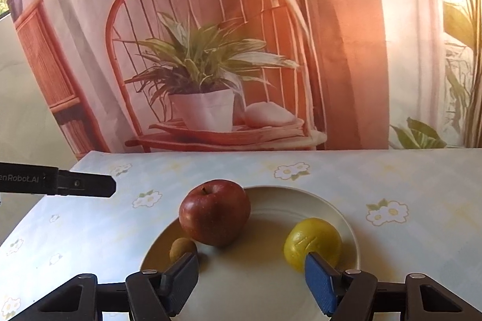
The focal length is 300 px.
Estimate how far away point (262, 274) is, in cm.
25.5
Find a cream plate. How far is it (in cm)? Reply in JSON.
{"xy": [248, 292], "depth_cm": 24.4}
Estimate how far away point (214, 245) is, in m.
0.277
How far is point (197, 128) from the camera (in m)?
0.577
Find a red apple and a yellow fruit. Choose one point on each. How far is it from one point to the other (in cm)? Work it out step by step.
Red apple: pixel (215, 211), depth ≈ 25.9 cm
Yellow fruit: pixel (313, 234), depth ≈ 22.1 cm
Offset in the image plane ≈ 8.0 cm
Depth offset = 25.9 − 22.1 = 3.8 cm
Straight-line distance = √(offset in the image plane² + depth offset²) = √(8.0² + 3.8²) = 8.9 cm
